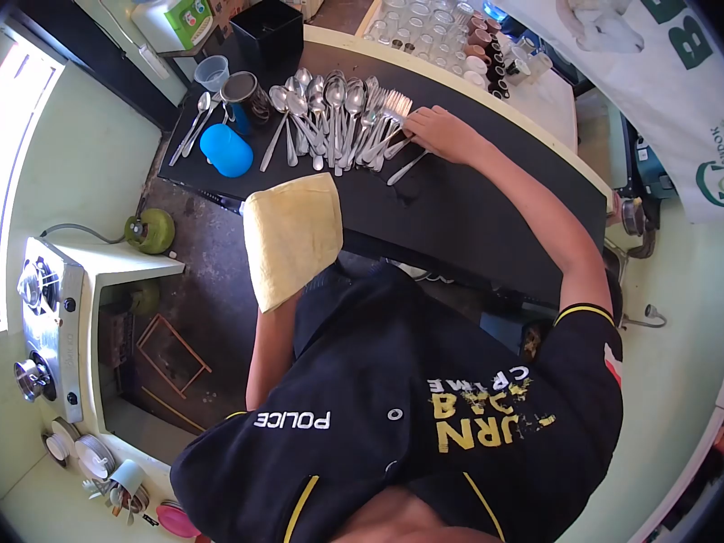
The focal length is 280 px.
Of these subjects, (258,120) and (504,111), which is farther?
(504,111)

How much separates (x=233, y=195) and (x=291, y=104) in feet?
0.687

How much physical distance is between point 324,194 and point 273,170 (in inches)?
5.77

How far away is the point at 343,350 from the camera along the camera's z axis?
0.362m

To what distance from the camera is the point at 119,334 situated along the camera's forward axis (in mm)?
1226

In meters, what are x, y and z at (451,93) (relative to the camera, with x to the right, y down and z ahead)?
(0.218, -0.426, 0.542)

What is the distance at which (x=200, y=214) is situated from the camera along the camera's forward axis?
4.609 feet

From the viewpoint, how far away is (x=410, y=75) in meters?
0.530

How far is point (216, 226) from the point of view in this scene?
142.9 cm

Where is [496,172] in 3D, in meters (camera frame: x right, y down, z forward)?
(0.218, -0.159, 0.391)

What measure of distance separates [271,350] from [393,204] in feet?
1.137

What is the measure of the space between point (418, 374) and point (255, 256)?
0.272 meters

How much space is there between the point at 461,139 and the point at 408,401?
1.383ft

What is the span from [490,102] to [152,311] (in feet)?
6.481

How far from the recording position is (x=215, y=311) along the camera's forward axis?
1.484 metres

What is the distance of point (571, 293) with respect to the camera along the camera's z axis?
27.5cm

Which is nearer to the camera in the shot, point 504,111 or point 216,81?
point 216,81

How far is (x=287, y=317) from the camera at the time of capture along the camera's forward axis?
0.418m

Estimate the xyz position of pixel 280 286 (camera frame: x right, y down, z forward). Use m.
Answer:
(-0.112, 0.021, 0.373)

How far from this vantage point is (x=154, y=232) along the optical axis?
1.127m
